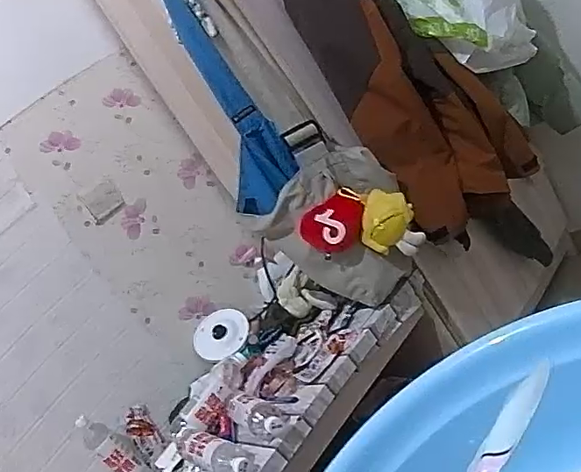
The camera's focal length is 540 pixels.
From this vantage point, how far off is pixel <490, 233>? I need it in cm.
It's 127.2 cm away.

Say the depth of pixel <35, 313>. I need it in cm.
Approximately 111.2 cm.

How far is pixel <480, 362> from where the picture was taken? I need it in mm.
The depth is 283 mm.

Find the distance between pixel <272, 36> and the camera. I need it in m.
1.048 m or so.

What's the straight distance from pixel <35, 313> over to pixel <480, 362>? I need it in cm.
Looks like 108.1 cm.

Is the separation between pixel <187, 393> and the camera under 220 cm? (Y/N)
Y

